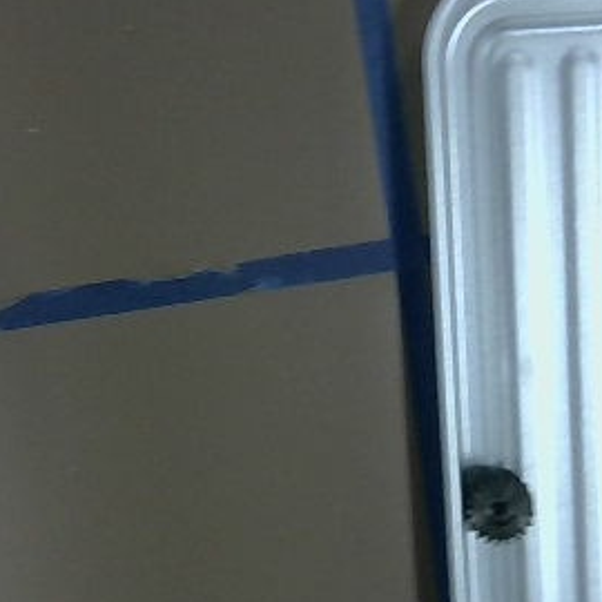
Query: How far should the jaws open to grab the small black bearing gear at 498,498 (millimeters)?
Result: The small black bearing gear at 498,498 is approximately 22 mm in width.
Query: Give me the depth of the small black bearing gear at 498,498. (Unit: millimeters)
Result: The range from the camera to the small black bearing gear at 498,498 is 335 mm.
